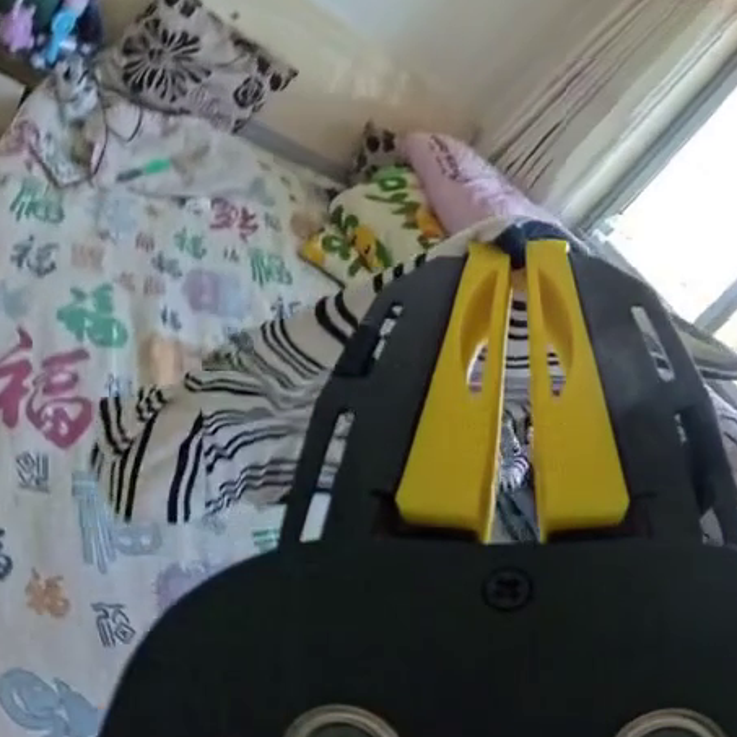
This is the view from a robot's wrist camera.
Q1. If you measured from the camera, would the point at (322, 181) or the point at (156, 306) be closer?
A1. the point at (156, 306)

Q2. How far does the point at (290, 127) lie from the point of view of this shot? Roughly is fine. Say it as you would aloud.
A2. six feet

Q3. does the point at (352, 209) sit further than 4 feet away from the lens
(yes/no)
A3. yes

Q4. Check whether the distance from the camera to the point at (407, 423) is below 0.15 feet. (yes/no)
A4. no

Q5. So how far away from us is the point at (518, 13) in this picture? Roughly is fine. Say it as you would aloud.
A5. five feet

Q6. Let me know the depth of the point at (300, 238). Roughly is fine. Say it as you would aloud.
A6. five feet

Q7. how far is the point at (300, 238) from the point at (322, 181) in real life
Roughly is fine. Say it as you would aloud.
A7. two feet

